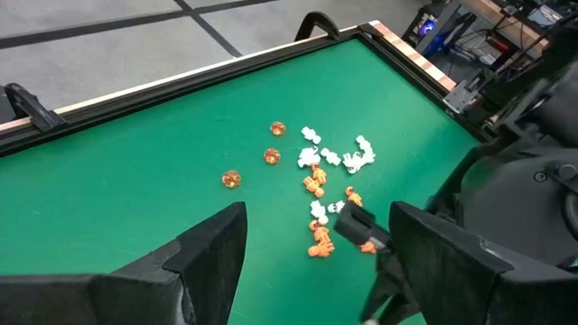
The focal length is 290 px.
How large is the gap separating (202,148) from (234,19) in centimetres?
217.4

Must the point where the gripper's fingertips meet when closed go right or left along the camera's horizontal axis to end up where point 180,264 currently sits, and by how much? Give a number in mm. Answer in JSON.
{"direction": "left", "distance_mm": 33}

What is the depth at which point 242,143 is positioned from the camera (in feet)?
1.426

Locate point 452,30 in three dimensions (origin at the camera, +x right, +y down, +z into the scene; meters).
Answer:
(1.412, -1.189, 2.546)

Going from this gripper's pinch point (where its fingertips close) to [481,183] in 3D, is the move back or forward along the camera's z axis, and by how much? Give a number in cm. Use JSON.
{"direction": "forward", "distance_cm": 7.0}

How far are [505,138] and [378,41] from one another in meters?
0.684

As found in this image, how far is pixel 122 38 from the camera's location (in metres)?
1.718

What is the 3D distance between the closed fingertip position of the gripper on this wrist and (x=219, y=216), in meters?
0.037

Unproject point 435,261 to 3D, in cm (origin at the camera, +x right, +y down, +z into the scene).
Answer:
(3.9, 2.6, 7.8)

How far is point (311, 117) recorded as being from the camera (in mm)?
523

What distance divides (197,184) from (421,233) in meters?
0.327

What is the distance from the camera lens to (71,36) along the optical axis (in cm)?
159.5

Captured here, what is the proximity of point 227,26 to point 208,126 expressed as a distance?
2.016m

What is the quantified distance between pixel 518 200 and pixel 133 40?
6.749ft

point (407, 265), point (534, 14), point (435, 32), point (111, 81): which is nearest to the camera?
point (407, 265)

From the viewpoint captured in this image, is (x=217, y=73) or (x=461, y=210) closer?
(x=461, y=210)

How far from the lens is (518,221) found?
165 millimetres

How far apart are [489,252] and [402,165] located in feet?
1.620

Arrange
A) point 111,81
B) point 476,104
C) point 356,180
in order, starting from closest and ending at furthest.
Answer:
1. point 356,180
2. point 476,104
3. point 111,81

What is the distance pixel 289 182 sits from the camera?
423mm

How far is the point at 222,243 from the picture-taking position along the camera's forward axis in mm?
79

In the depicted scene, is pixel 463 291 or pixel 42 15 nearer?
pixel 463 291

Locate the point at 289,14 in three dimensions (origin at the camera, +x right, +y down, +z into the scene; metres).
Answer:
(-0.018, -1.351, 2.610)

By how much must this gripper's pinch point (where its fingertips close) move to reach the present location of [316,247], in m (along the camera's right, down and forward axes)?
(0.022, 0.086, 0.263)

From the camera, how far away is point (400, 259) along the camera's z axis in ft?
0.321

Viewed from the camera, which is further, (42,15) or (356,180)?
(42,15)

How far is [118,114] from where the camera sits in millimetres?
384
